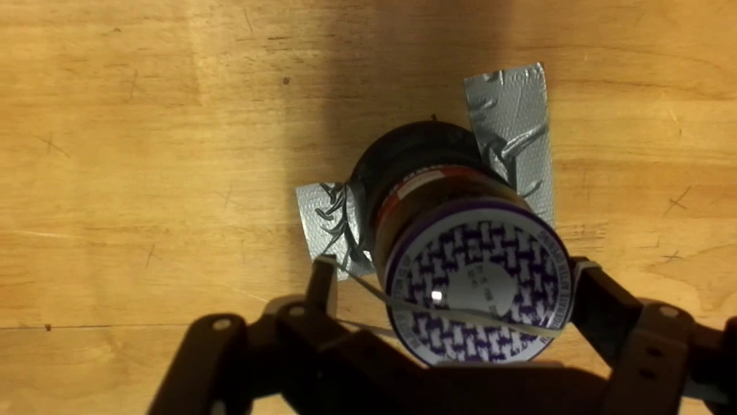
Question: Does the black holder at (414, 144) sit beyond the 40 cm mark from the camera? (Y/N)
Answer: N.

Question: From the camera, how far is the jar at (486, 261)? Reply in plain English.
Answer: 15 cm.

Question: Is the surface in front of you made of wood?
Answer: Yes, the surface is wooden.

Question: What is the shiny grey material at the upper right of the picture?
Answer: A strip of duct tape

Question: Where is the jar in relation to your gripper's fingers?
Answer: The jar is between your gripper's black fingers.

Question: From the black holder at (414, 144), how far is the jar at (486, 261)? Reply in plain English.
Answer: approx 12 cm

Question: Taking depth into account, what's the distance between point (534, 283) and point (654, 113)? Reply in plain English.
Answer: That's roughly 19 cm.

